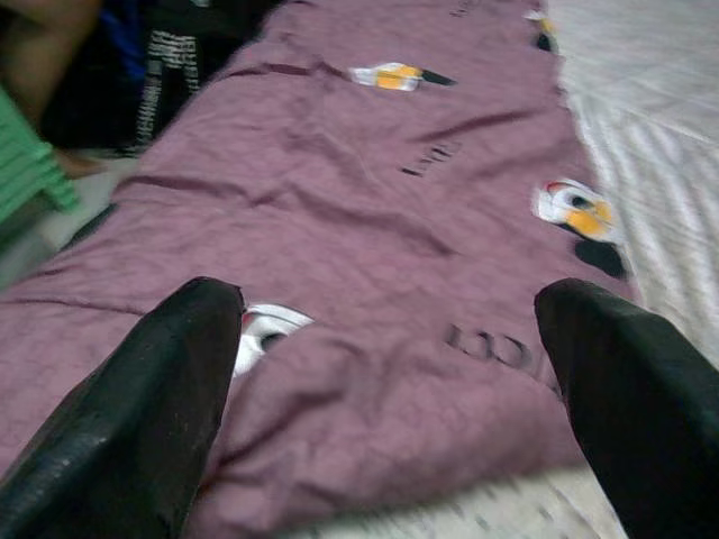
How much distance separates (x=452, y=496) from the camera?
0.28 metres

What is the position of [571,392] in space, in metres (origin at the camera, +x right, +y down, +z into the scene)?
(0.042, 0.025, 0.091)

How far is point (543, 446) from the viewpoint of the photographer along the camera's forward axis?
0.27 meters

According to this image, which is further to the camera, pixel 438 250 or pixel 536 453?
pixel 438 250

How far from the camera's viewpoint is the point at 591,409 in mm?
83

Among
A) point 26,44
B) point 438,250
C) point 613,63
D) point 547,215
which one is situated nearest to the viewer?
point 438,250

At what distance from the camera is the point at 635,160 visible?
21.94 inches

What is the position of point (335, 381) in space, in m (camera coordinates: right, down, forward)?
(-0.015, 0.064, 0.253)

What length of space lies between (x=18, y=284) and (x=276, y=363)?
290 millimetres

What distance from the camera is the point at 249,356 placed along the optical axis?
313 mm

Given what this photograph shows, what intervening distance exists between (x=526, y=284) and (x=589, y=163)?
0.24 metres

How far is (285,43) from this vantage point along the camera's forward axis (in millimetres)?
732

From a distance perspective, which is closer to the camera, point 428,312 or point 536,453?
point 536,453

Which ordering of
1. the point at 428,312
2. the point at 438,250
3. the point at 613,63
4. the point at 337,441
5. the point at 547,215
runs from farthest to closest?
the point at 613,63 → the point at 547,215 → the point at 438,250 → the point at 428,312 → the point at 337,441

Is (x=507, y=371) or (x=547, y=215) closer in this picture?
(x=507, y=371)

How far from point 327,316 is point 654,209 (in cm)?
38.2

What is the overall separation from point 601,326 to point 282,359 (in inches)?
7.57

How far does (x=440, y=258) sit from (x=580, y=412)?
300mm

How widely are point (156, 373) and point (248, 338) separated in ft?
0.88

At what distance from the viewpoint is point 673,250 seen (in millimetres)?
445

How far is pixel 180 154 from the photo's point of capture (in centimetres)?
50.4

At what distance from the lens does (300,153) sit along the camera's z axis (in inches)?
19.40

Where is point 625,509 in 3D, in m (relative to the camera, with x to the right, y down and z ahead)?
(0.042, 0.039, 0.073)
